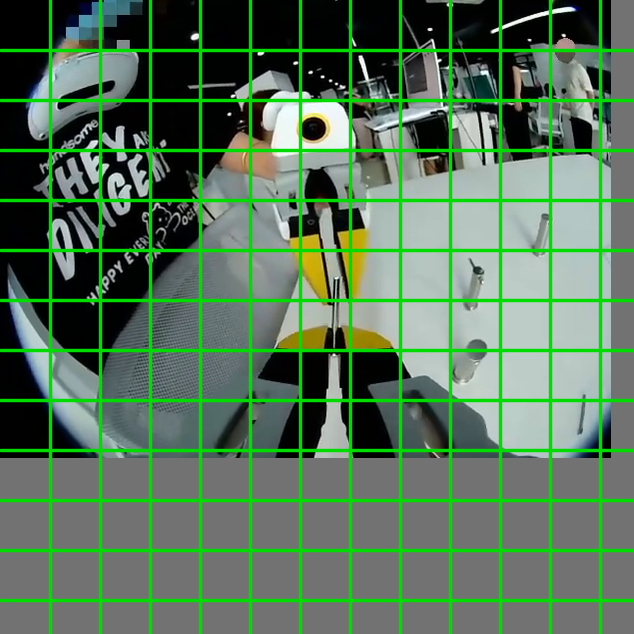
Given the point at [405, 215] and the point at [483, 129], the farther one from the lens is the point at [483, 129].
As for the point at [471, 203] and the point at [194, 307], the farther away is the point at [471, 203].
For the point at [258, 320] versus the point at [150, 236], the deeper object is the point at [258, 320].
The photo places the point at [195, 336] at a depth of 9 inches.
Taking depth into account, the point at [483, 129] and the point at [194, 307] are 91 inches apart.
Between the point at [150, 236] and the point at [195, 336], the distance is 6 inches.
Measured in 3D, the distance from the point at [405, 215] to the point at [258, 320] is 14 inches.
